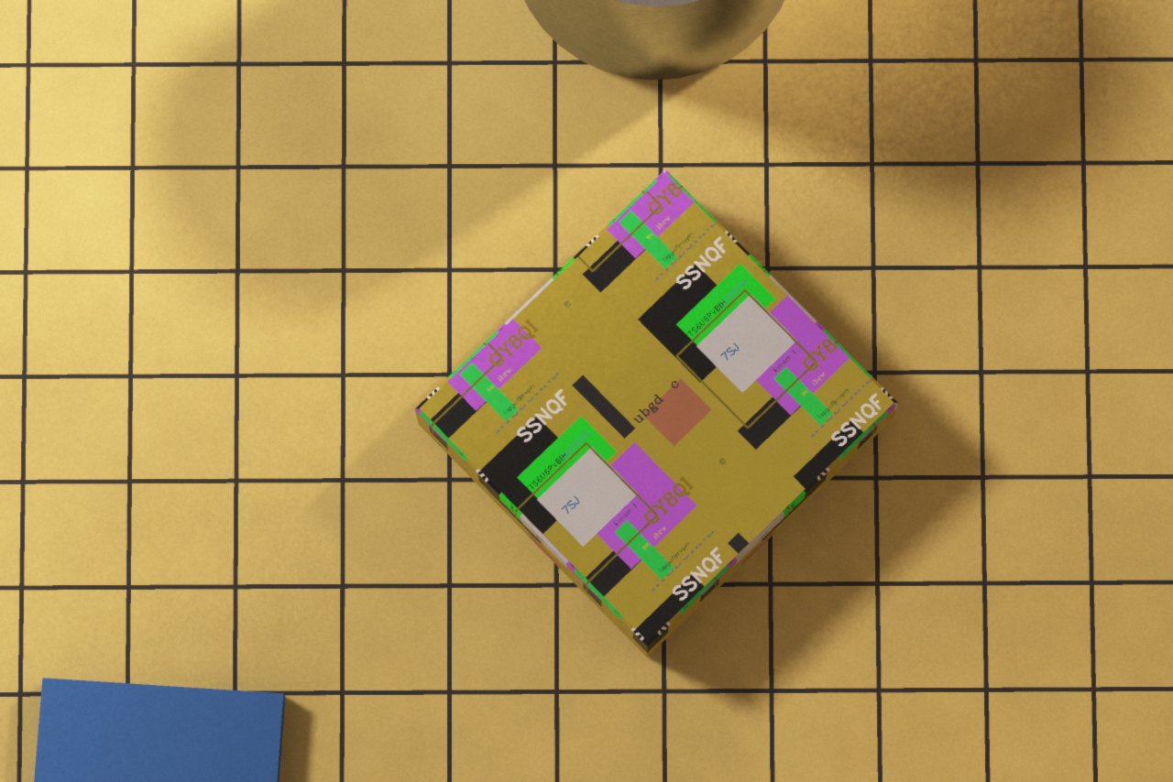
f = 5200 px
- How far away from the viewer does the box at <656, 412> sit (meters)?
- about 1.26 meters
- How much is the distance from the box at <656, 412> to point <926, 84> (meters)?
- about 0.11 meters
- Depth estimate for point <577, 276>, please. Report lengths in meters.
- about 1.27 meters
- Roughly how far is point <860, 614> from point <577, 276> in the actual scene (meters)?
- about 0.11 meters
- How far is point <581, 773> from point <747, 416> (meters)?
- about 0.10 meters
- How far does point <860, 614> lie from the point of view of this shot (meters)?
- about 1.28 meters
